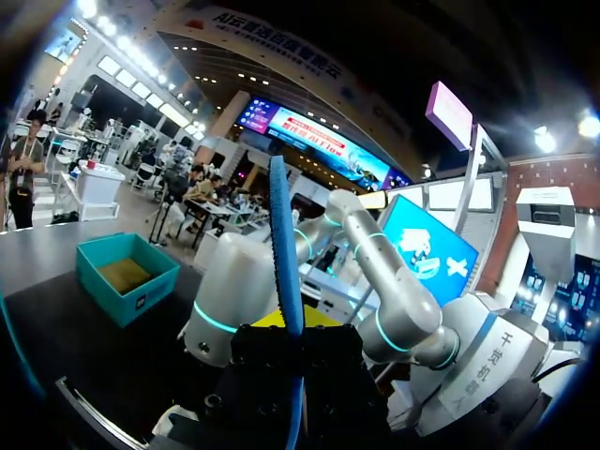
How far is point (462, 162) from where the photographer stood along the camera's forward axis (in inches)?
133.94

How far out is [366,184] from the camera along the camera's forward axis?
6630 millimetres

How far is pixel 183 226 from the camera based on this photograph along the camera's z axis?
9.658 ft

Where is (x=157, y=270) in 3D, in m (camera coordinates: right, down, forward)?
(-0.629, 0.183, 0.714)

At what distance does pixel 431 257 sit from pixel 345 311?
2.777 metres

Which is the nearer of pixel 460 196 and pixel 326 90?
pixel 460 196

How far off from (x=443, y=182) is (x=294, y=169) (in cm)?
510.0

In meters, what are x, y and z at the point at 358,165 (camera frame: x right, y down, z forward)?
(2.141, -2.284, 6.587)

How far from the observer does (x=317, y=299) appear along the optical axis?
312.5 cm

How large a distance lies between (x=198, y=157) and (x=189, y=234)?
4.293 m

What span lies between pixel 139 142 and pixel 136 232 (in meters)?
3.317

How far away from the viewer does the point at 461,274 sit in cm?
132.1

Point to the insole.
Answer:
(287,253)

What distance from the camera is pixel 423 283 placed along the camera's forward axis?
4.521ft

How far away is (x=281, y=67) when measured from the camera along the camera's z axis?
4495mm

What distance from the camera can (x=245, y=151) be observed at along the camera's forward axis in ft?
21.845

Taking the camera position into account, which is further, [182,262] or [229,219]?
[229,219]

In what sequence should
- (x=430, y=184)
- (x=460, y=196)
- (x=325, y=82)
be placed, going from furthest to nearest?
(x=325, y=82), (x=430, y=184), (x=460, y=196)
